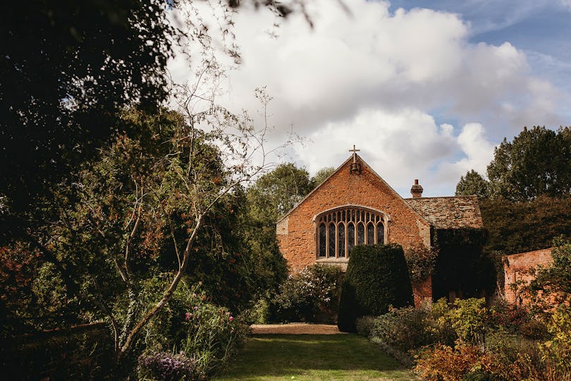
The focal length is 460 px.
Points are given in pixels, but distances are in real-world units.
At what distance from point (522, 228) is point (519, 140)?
11.5 m

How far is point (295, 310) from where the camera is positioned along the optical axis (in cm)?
2172

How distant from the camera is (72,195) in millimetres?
4676

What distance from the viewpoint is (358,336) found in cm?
1661

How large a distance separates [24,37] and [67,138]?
1.06 m

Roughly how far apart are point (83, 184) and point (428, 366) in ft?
23.4

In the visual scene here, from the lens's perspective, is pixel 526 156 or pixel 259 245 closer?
pixel 259 245

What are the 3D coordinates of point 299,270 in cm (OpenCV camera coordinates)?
(69, 400, 2306)

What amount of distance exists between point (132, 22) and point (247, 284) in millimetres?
9417

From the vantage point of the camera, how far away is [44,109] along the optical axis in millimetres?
4266

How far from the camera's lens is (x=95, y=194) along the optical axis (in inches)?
234

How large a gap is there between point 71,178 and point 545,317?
24.0 ft

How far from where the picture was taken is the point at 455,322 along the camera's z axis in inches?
394

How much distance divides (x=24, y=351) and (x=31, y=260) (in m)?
0.90

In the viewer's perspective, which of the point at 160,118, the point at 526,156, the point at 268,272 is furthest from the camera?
the point at 526,156

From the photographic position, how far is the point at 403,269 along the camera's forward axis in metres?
18.0

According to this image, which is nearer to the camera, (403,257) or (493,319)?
(493,319)

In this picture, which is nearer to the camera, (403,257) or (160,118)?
(160,118)

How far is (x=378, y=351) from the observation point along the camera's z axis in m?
13.0

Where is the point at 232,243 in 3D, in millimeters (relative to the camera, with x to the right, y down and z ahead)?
(-1412, 1393, 12250)

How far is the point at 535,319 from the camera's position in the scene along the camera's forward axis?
43.2 ft

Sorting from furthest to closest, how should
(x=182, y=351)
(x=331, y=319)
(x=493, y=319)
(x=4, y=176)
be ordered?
(x=331, y=319)
(x=493, y=319)
(x=182, y=351)
(x=4, y=176)

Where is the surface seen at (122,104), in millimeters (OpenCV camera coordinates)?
(-1610, -852, 4555)
